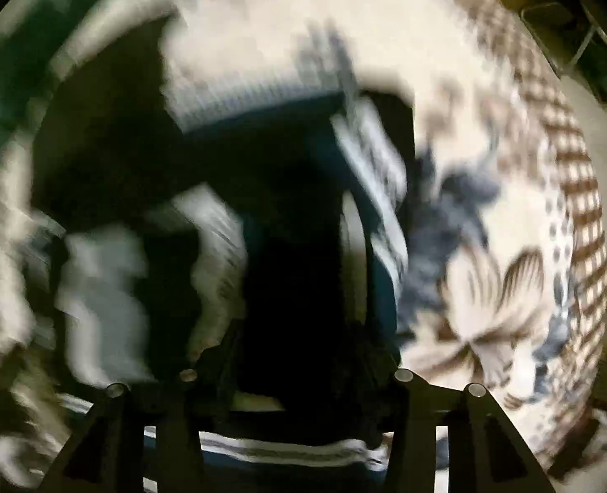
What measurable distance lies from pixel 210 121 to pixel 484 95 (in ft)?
0.515

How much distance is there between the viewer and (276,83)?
119 mm

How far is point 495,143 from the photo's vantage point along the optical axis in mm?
100

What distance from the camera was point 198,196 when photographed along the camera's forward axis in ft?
0.408

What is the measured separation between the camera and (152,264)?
127 millimetres

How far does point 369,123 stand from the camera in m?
0.116

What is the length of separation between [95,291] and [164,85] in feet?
0.473

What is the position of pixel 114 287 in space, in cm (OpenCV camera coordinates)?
(-11.9, 2.4, 12.7)

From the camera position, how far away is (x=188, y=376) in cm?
6.9

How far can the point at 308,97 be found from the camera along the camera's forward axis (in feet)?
0.388

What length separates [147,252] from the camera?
12.7cm

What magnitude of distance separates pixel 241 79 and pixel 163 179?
7.2 cm

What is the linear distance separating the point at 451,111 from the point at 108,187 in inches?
8.14

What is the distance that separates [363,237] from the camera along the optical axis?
0.119m

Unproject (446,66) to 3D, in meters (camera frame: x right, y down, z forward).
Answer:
(0.082, -0.104, 0.102)

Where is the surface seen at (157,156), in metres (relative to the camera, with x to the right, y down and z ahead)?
(-0.085, -0.054, 0.126)

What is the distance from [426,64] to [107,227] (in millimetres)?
215

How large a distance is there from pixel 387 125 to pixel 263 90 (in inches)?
2.69
